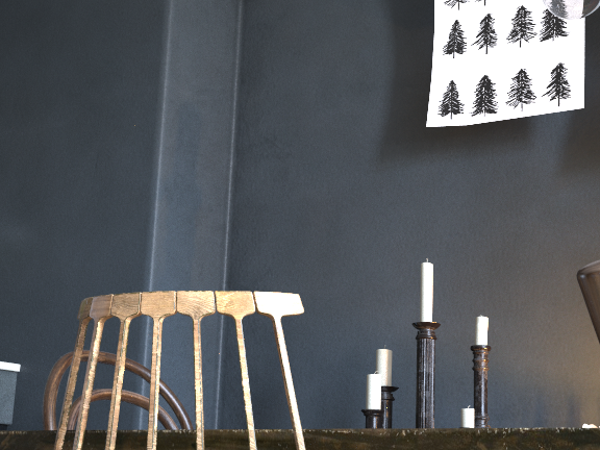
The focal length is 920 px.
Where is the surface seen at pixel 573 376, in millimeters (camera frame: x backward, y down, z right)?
(-2037, 342, 618)

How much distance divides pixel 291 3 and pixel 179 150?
0.58m

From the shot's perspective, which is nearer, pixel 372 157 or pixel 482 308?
pixel 482 308

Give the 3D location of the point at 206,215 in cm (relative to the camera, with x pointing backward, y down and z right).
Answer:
(-268, -3, -27)

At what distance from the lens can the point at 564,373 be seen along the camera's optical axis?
205 centimetres

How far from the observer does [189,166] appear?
8.67 feet

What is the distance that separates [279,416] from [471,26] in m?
1.13

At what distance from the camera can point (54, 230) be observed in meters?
2.73

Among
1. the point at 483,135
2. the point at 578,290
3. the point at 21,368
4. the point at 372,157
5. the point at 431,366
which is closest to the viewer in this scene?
the point at 431,366

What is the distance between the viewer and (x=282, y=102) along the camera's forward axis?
9.00 ft

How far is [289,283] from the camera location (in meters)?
2.57

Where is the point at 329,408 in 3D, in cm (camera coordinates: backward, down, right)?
(-239, 48, 8)

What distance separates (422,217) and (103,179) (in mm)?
918

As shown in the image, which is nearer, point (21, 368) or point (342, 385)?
point (342, 385)

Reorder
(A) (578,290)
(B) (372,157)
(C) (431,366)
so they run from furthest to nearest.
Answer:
(B) (372,157) → (A) (578,290) → (C) (431,366)

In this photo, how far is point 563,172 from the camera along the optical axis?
7.14 ft

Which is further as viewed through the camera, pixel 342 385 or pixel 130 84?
pixel 130 84

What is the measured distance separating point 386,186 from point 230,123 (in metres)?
0.61

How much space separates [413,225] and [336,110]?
440 millimetres

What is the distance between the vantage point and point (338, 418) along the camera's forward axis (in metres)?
2.37

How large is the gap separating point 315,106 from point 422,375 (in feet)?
3.41

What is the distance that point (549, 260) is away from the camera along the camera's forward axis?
7.02 feet

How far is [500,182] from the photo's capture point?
7.44ft
